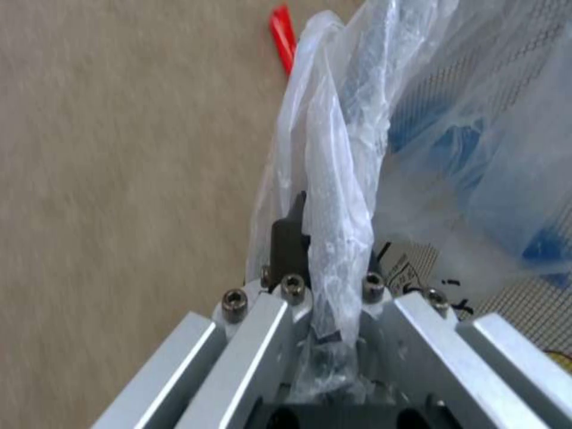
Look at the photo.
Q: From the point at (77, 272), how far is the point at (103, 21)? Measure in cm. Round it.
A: 41 cm
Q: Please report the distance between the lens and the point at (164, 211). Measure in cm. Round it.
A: 46 cm
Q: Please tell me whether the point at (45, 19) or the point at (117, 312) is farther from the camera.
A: the point at (45, 19)
